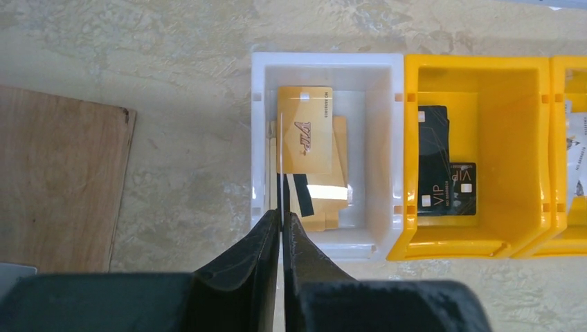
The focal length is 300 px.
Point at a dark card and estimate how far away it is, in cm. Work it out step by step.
Position in the image: (435, 194)
Edge pixels: (434, 215), (435, 106)
Span in pixels = √((435 - 434)² + (215 - 106)²) = 109 px
True span ≈ 11.1 cm
Distance = focal length × true span / span in pixels = 300 × 11.1 / 109 = 30.6 cm
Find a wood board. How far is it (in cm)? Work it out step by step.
Position in the image: (66, 135)
Edge pixels: (38, 268), (68, 98)
Span in pixels = √((68 - 38)² + (268 - 98)²) = 173 px
True span ≈ 17.0 cm
Distance = focal length × true span / span in pixels = 300 × 17.0 / 173 = 29.5 cm
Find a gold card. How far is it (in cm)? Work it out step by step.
Position in the image: (304, 103)
Edge pixels: (304, 87), (304, 173)
Span in pixels = 173 - 87 = 86 px
True span ≈ 8.4 cm
Distance = focal length × true span / span in pixels = 300 × 8.4 / 86 = 29.3 cm
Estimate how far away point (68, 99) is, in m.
0.290
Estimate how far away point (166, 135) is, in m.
0.306
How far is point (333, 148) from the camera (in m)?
0.297
